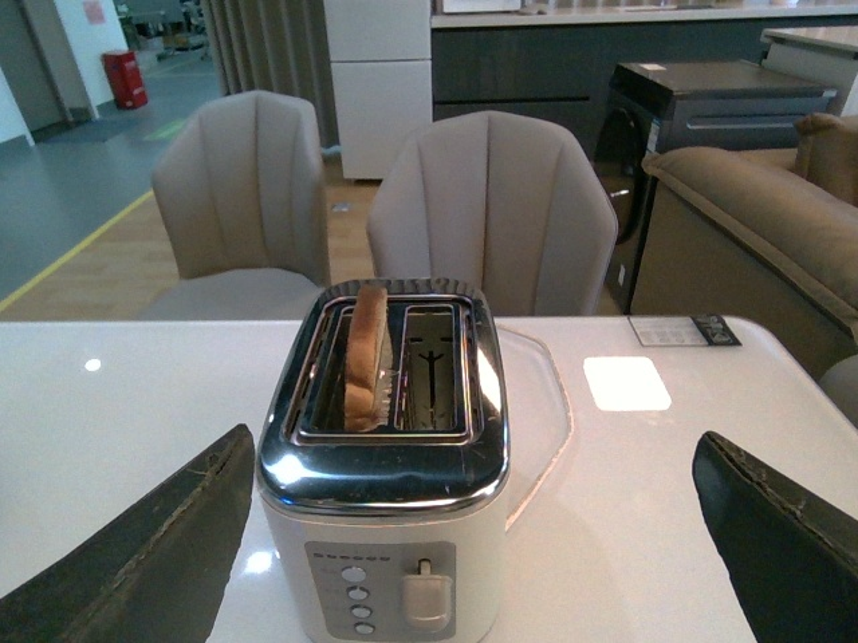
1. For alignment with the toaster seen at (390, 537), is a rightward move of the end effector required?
no
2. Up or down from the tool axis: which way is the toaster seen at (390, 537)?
down
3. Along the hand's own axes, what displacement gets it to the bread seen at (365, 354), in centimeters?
4.9 centimeters left; 11.3 centimeters down; 20.7 centimeters forward
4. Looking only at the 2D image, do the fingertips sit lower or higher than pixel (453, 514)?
higher
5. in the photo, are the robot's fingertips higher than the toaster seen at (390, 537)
yes
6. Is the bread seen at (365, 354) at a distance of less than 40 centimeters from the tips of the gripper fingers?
yes
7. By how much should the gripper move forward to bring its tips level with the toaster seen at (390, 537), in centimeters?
11.4 centimeters
